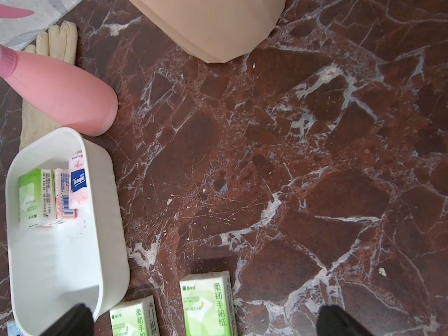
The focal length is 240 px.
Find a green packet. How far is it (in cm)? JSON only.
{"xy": [206, 288], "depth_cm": 26.1}
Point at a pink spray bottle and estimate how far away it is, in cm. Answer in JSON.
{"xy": [63, 91], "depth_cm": 30.7}
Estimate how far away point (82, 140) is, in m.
0.309
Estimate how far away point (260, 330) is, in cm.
26.2
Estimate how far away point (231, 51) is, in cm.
28.9
